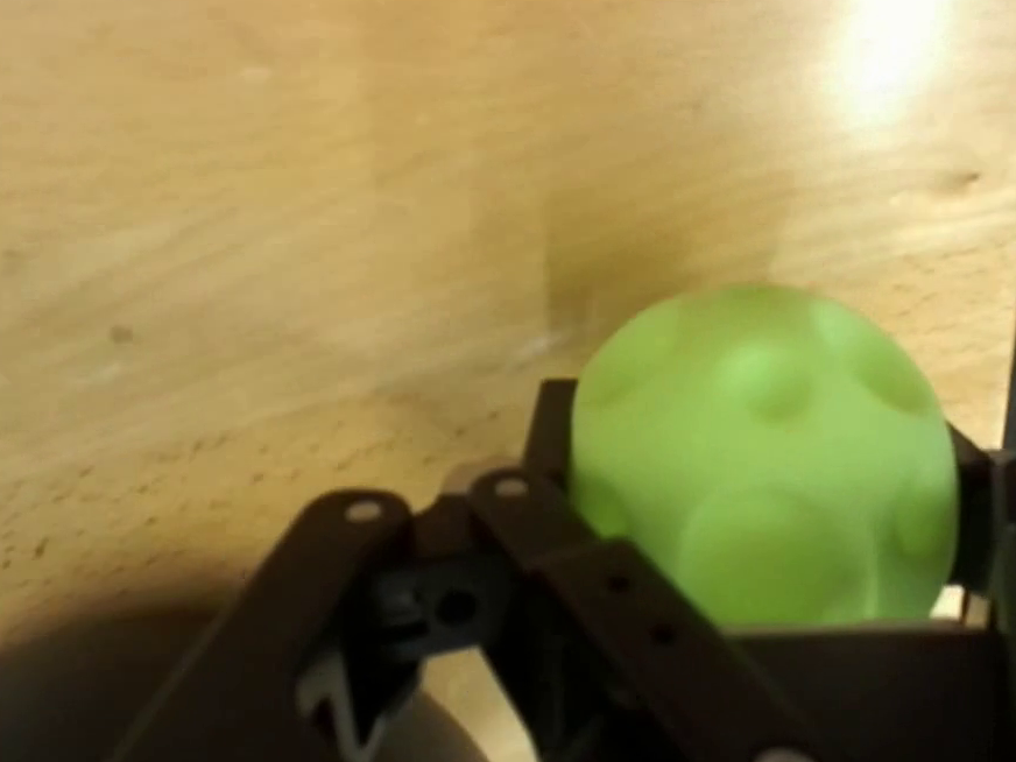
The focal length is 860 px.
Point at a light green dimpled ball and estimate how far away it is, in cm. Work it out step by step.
Location: (775, 447)
Endpoints: (572, 456), (954, 456)
Apparent span = 954 − 572 = 382 px
Actual span ≈ 5.8 cm
Depth = focal length × actual span / apparent span = 860 × 5.8 / 382 = 13.1 cm
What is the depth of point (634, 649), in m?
0.081
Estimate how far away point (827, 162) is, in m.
0.163
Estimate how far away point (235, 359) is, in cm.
16.2
